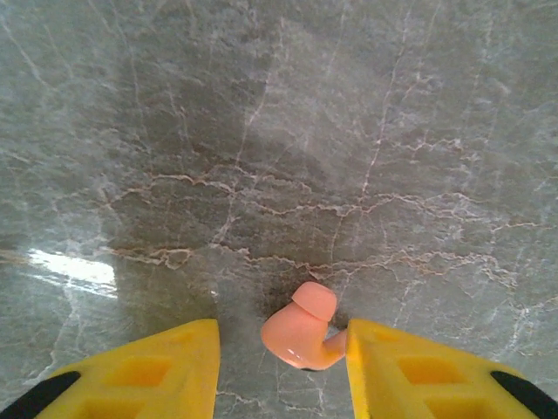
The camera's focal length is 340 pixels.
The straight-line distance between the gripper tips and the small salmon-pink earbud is 0.6 centimetres.
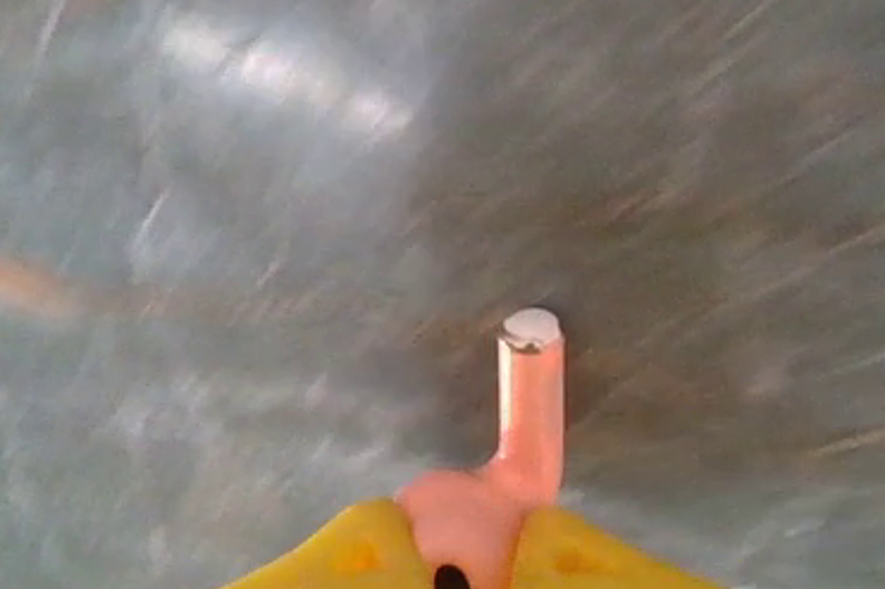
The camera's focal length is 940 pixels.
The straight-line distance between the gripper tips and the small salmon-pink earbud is 0.7 centimetres.
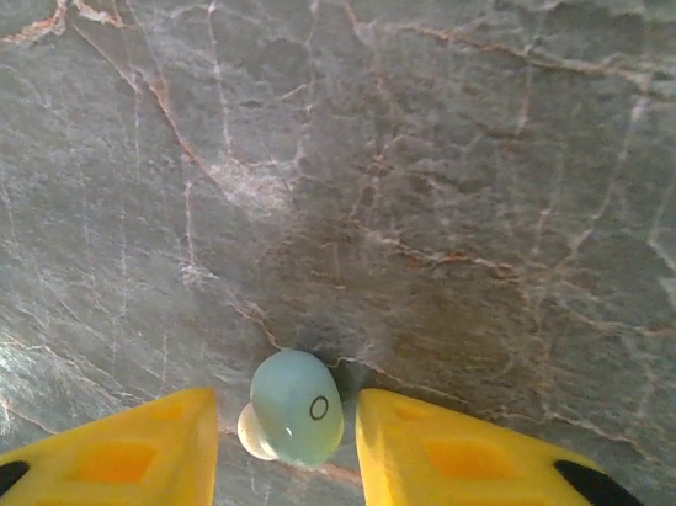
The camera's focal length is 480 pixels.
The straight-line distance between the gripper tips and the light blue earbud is 1.1 centimetres.
